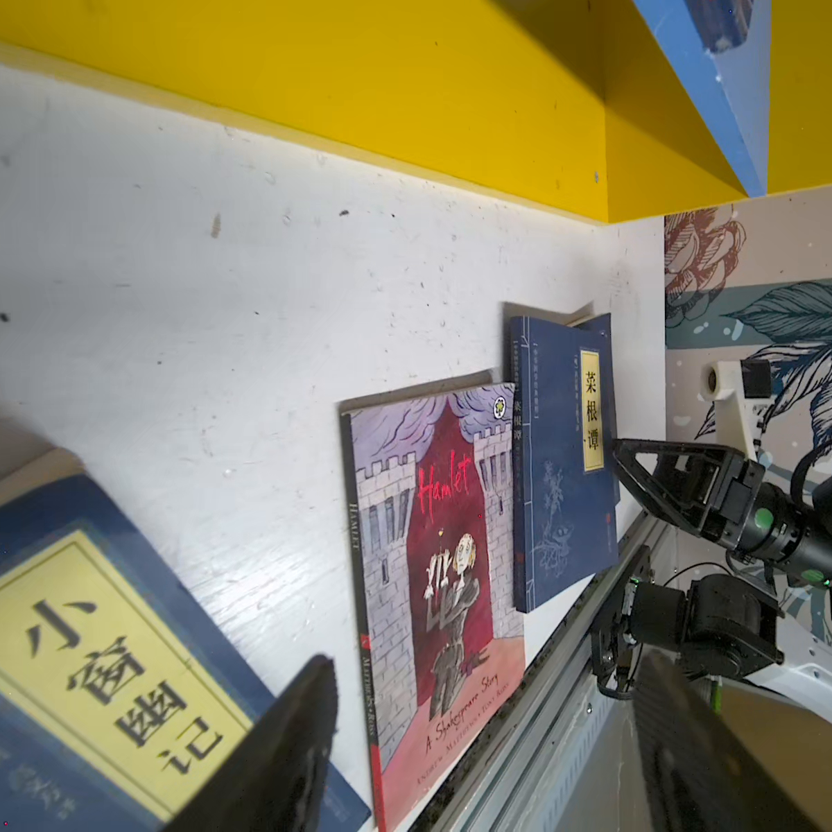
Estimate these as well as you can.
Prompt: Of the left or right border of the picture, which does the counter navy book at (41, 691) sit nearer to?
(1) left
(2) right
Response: 1

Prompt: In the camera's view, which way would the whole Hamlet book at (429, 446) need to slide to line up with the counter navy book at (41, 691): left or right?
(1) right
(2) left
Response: 2

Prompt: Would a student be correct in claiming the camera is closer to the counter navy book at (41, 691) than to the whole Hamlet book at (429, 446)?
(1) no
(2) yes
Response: 2

